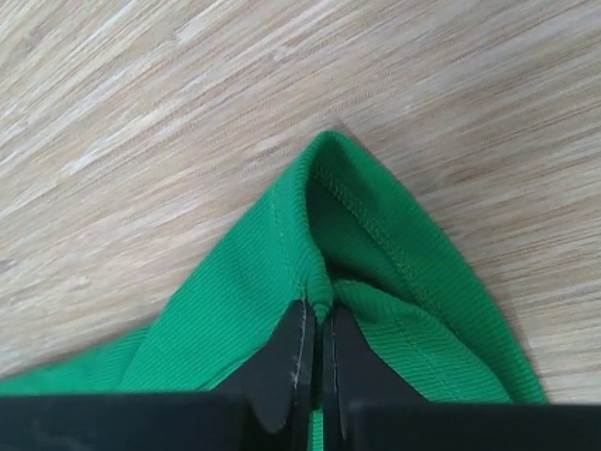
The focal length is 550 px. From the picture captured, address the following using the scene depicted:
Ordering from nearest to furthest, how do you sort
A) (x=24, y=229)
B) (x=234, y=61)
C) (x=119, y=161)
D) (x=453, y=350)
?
1. (x=453, y=350)
2. (x=234, y=61)
3. (x=119, y=161)
4. (x=24, y=229)

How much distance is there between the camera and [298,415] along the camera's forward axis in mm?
74

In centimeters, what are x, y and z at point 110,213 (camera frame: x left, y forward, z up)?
(7.6, 22.6, 0.5)

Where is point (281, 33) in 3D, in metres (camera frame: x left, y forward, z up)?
(0.005, 0.164, 0.056)

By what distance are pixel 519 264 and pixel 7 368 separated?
0.918 ft

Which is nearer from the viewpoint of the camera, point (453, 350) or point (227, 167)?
point (453, 350)

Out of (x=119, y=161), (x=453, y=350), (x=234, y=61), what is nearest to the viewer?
(x=453, y=350)

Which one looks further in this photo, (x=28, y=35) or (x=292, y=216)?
(x=28, y=35)

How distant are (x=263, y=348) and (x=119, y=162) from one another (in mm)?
135

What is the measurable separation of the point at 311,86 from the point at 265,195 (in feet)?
0.12

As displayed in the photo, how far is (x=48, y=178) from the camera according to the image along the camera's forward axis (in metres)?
0.24

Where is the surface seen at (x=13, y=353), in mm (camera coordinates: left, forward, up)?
(152, 297, -68)

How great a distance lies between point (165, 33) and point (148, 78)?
17 millimetres

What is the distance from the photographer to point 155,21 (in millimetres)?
189

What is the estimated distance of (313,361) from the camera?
0.337 feet

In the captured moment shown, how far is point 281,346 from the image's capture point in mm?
107

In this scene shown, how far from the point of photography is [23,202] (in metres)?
0.26

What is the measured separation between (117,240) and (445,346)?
14.0 centimetres

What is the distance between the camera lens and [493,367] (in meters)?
0.15

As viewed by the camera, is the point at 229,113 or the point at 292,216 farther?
the point at 229,113

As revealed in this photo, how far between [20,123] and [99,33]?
0.07 m

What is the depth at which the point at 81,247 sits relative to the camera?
24.2 centimetres

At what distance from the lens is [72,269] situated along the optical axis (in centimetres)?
24.9
